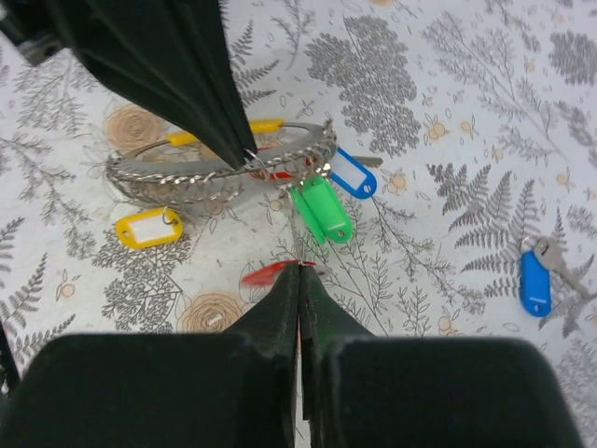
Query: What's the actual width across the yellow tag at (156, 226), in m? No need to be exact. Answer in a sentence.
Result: The true width of the yellow tag at (156, 226) is 0.02 m.
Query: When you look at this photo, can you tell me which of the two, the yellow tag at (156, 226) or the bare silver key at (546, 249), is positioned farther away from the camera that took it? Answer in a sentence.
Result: Between the yellow tag at (156, 226) and the bare silver key at (546, 249), the object deeper in the scene is the bare silver key.
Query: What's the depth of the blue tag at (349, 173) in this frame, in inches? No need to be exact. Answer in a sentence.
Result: Looking through the camera, the blue tag at (349, 173) is about 10 in away.
